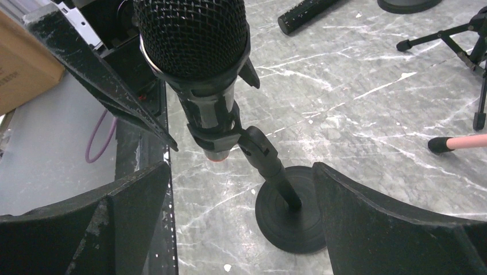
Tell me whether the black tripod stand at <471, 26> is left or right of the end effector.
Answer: Right, I think.
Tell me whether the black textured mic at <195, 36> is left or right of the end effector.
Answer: Left, I think.
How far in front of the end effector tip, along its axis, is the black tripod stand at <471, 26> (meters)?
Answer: That'd be 0.223 m.
